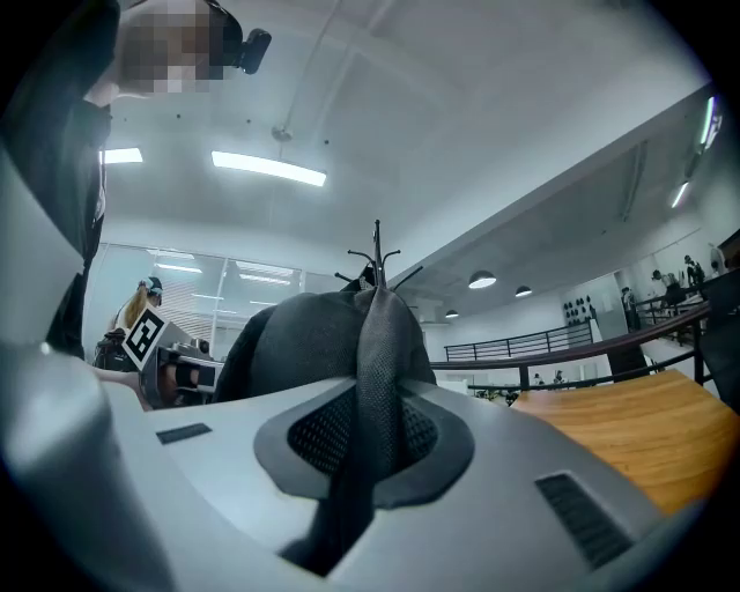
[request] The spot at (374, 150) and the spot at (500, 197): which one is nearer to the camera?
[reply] spot at (500, 197)
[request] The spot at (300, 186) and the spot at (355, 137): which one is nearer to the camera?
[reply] spot at (355, 137)
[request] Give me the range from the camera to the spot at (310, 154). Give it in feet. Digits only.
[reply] 6.3
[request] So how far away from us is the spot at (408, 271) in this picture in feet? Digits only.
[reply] 7.1
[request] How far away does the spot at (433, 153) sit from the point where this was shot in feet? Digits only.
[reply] 6.3
